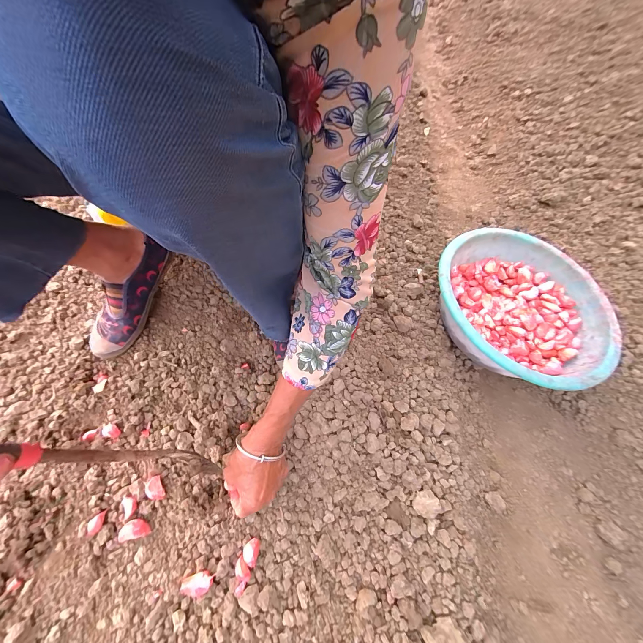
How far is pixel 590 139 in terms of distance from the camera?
80.4 cm

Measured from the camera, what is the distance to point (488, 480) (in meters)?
0.456

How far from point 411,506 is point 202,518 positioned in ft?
0.978

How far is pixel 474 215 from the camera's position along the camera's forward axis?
721 millimetres

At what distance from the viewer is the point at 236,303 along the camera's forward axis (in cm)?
54.2

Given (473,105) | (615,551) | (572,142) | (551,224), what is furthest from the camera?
(473,105)

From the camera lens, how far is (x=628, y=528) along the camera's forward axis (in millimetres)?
421

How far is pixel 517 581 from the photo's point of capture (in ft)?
1.334

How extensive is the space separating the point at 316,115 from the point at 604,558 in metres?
0.697

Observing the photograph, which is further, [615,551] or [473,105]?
[473,105]

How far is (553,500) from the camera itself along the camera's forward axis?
452 mm

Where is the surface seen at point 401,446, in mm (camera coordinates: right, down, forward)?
(125, 196, 431)

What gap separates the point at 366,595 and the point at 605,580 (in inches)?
14.47

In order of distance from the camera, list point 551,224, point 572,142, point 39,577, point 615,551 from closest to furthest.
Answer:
1. point 39,577
2. point 615,551
3. point 551,224
4. point 572,142

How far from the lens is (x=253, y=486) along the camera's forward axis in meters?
0.343

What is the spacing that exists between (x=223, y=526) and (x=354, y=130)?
481 millimetres

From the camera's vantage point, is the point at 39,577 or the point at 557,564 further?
the point at 557,564

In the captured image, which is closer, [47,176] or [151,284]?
[47,176]

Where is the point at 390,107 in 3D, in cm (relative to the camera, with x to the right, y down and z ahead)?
(4.2, -13.0, 16.7)

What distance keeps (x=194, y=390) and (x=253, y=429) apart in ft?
0.610

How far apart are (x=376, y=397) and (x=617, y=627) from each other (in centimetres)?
45.1

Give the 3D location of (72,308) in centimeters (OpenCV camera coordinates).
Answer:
(-47.9, -2.6, 53.0)

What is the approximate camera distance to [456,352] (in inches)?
20.89
